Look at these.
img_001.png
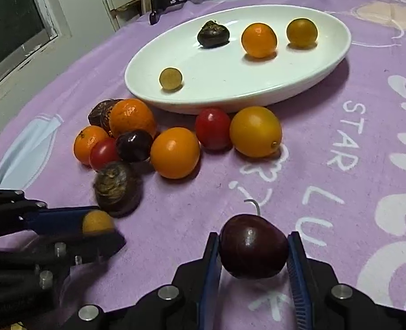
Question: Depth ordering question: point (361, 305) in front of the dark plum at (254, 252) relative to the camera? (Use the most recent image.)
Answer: yes

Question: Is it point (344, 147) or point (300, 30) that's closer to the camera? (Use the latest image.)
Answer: point (344, 147)

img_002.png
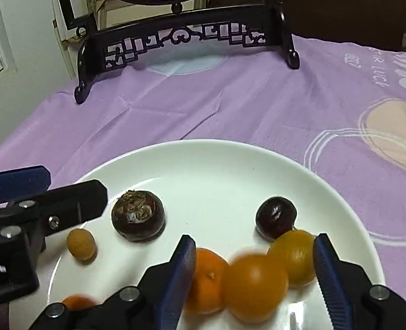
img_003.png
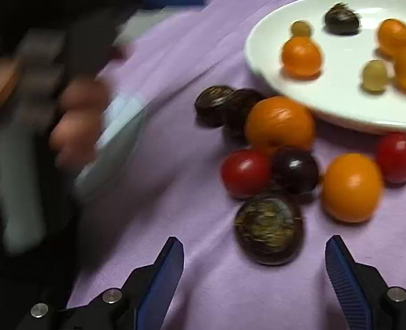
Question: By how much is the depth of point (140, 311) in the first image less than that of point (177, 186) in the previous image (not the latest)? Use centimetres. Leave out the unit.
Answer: 16.4

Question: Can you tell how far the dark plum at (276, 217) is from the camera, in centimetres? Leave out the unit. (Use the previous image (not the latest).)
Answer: 17.3

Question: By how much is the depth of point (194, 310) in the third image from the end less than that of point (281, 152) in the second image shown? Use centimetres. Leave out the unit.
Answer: 19.2

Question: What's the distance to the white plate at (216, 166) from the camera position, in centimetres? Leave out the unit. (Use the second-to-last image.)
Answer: 23.0

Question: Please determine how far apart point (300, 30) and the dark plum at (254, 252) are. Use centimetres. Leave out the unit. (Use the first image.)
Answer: 26.2

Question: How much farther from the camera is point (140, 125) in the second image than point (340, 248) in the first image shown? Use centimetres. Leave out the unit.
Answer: 21.0

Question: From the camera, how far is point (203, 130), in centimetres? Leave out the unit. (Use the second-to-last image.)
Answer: 30.2

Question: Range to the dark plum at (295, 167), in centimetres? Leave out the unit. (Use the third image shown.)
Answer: 14.0

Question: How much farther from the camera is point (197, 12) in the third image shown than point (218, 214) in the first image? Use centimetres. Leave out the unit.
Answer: 28.9

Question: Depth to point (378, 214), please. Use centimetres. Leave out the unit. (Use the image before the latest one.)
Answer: 19.1

